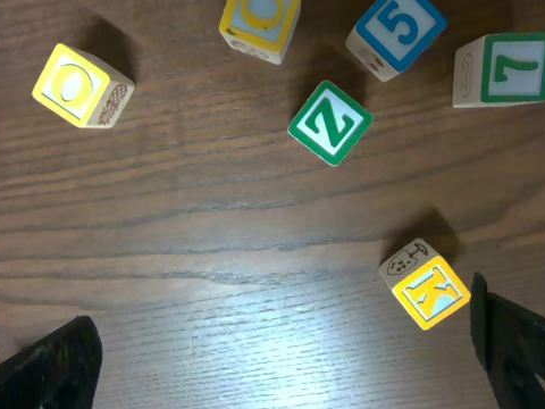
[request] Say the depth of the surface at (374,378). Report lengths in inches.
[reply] 9.0 in
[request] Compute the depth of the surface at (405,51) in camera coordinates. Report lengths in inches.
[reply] 6.4 in
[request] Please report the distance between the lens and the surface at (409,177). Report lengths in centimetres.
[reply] 20.5 cm
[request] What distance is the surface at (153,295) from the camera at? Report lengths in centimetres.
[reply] 22.6 cm
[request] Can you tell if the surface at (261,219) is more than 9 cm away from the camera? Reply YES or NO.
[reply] YES
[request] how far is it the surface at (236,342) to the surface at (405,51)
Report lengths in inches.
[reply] 7.3 in
